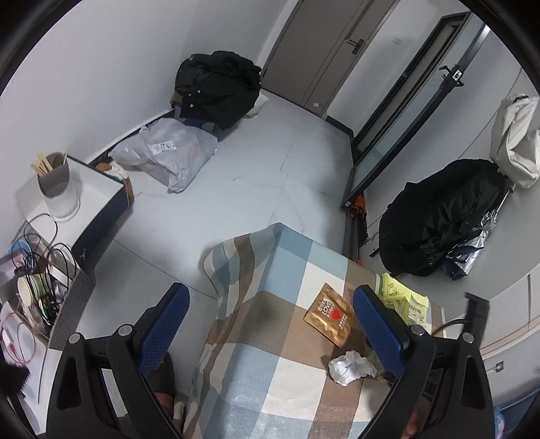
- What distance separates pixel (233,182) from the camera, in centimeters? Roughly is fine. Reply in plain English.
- Pixel (233,182) has a depth from the camera of 90 cm.
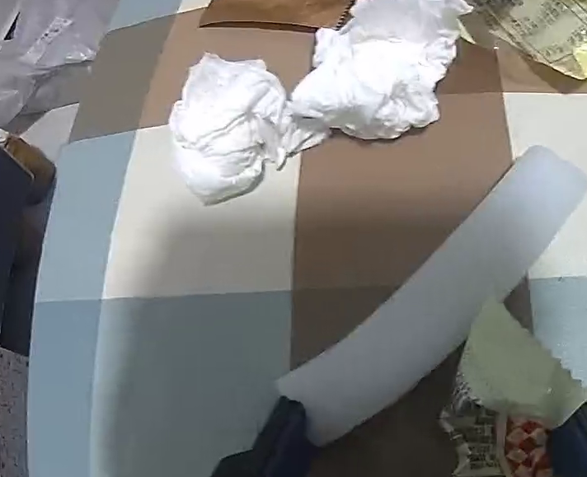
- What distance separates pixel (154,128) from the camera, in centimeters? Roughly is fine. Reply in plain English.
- Pixel (154,128) has a depth from the camera of 17 cm.
